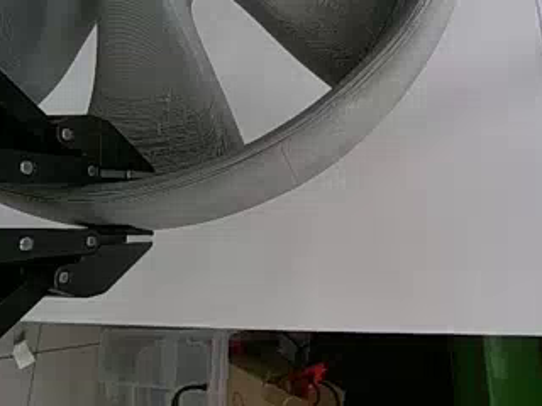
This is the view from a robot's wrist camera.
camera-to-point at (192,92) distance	15.2 cm
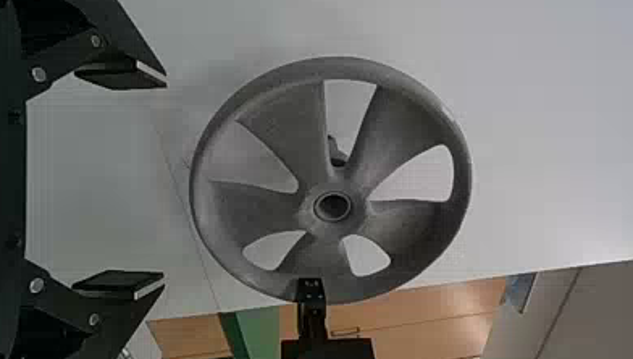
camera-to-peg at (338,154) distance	38.7 cm
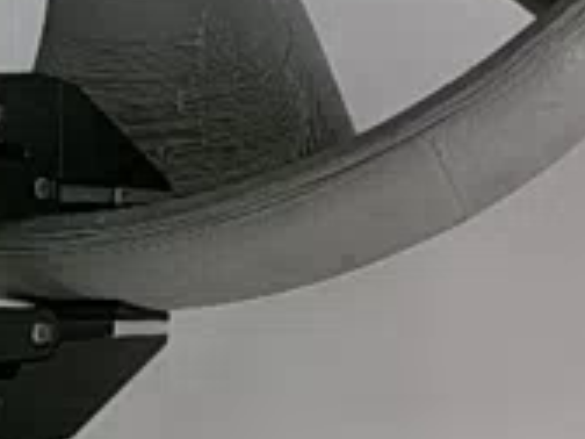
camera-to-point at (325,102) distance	15.6 cm
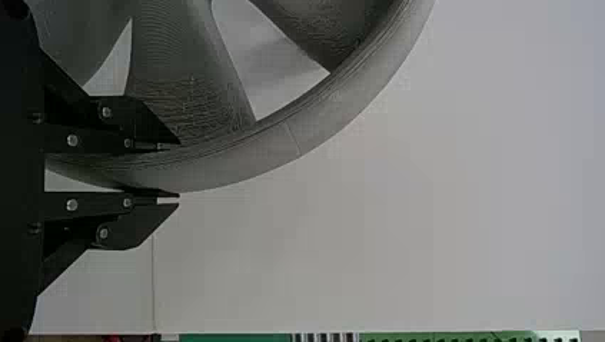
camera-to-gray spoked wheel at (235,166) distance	12.1 cm
